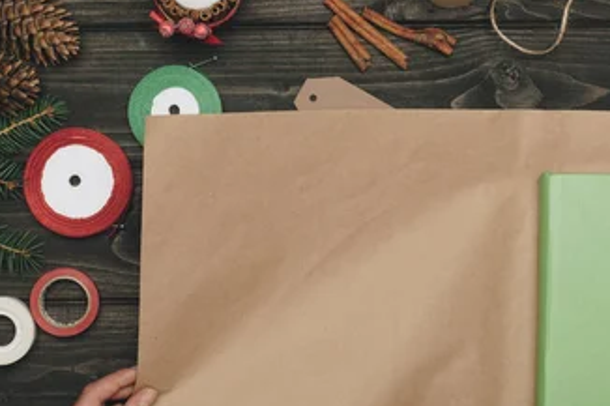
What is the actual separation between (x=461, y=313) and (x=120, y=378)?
1.30 feet

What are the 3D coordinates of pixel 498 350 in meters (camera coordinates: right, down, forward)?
(0.22, 0.17, 0.93)

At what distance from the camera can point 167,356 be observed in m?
0.93

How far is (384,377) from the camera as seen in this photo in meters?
0.93

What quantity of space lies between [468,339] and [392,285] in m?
0.11

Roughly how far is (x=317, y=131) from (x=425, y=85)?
0.50 feet

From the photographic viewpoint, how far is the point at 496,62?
995 millimetres

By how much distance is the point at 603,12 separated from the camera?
100 centimetres

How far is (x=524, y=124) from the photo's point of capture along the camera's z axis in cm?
94

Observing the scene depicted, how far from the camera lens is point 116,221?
0.98m

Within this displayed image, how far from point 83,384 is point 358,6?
0.56 meters

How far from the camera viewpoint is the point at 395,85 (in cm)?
99

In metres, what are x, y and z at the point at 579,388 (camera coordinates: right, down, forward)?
(0.30, 0.20, 0.91)

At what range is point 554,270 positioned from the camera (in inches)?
36.1

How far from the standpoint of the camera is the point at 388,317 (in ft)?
3.07

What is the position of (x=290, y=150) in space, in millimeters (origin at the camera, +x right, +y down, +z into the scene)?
(-16, -59, 938)

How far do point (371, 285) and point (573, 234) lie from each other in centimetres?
23

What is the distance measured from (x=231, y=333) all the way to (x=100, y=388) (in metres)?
0.16
